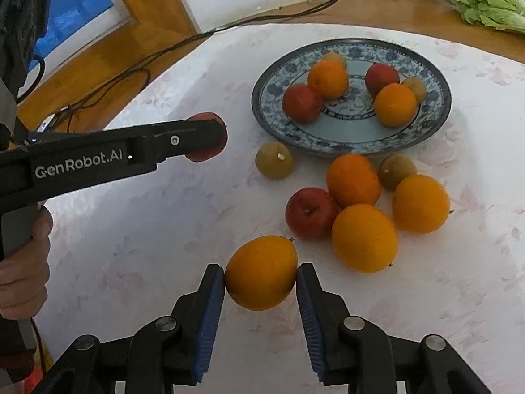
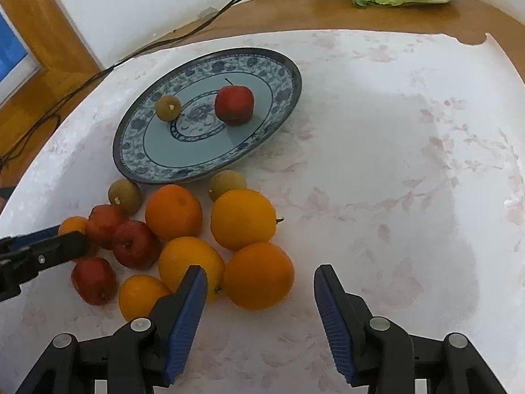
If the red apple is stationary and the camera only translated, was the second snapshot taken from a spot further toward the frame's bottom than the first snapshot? yes
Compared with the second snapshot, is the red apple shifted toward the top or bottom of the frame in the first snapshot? bottom
